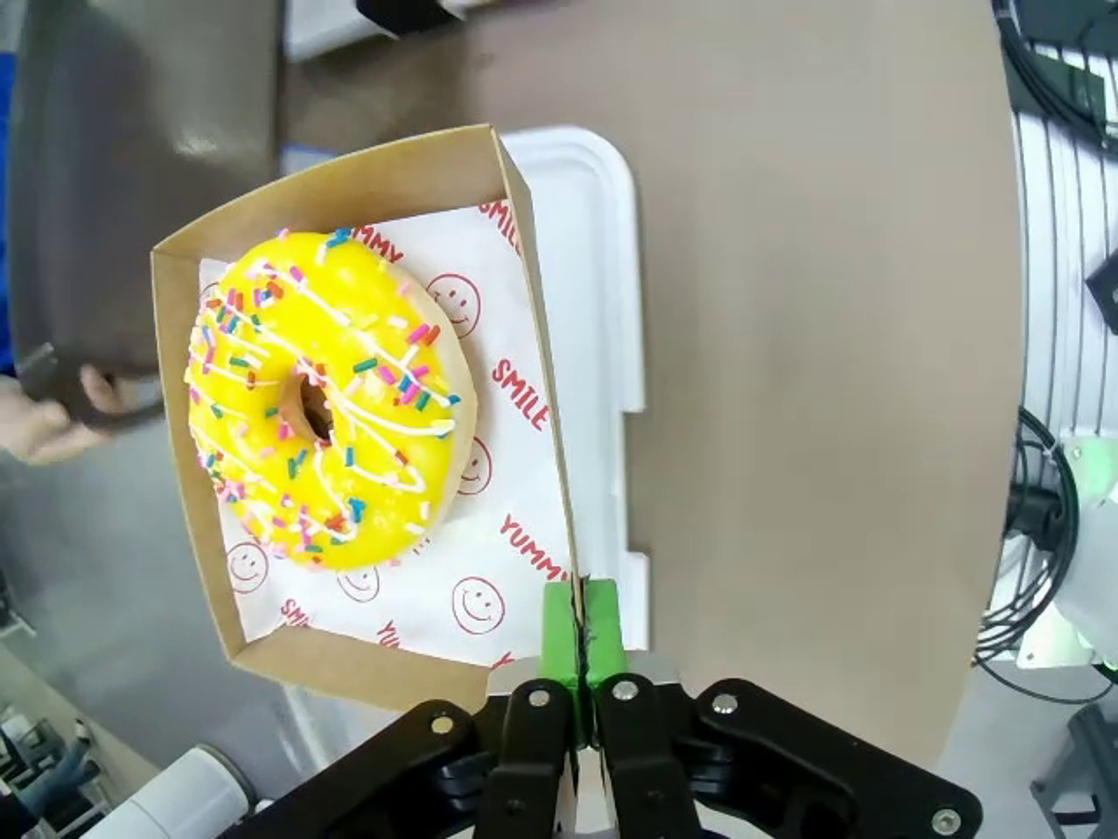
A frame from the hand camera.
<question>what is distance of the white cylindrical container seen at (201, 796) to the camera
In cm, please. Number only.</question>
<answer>211.6</answer>
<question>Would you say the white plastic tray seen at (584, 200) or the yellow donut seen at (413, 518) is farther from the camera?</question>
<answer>white plastic tray</answer>
